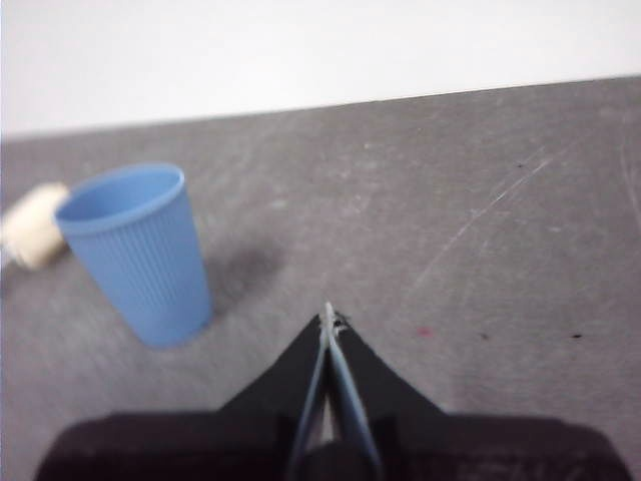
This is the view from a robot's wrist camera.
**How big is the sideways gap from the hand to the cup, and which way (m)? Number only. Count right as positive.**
-0.114

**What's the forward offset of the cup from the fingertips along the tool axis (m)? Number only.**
0.136

